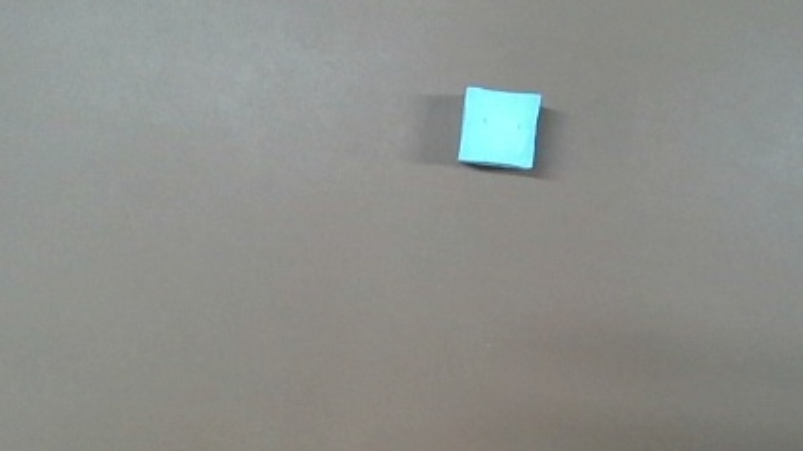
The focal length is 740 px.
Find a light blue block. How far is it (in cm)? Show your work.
Position in the image: (499, 118)
Edges: (495, 165), (504, 91)
Span in pixels = √((504 - 495)² + (165 - 91)²) = 75 px
True span ≈ 6.0 cm
Depth = focal length × true span / span in pixels = 740 × 6.0 / 75 = 59.2 cm
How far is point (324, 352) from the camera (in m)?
0.693
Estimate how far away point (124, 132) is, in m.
0.665
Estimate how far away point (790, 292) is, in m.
0.673
